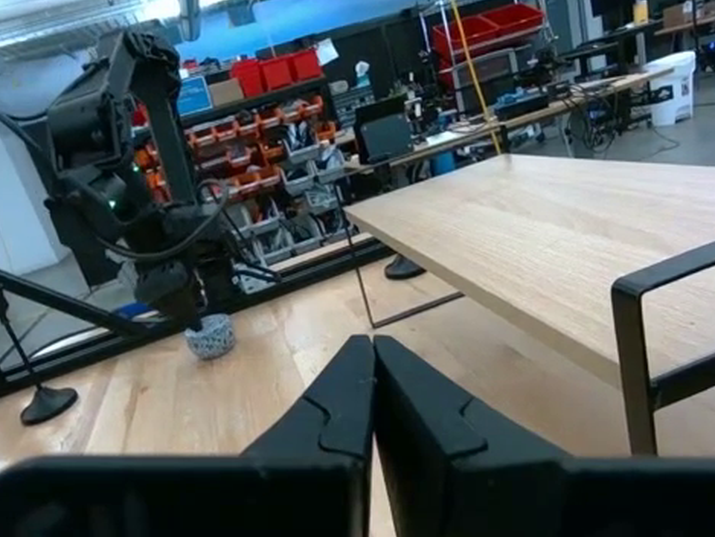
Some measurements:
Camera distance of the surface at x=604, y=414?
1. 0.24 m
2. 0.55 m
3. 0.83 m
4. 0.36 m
4
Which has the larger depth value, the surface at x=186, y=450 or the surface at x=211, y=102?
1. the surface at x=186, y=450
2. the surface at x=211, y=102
2
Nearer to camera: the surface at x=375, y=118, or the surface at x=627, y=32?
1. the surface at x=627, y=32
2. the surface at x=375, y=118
2
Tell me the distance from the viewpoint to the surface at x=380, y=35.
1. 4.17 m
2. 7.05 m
1
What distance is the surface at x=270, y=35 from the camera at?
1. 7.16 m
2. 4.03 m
2
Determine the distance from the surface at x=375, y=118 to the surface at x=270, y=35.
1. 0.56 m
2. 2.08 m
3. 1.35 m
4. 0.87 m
2
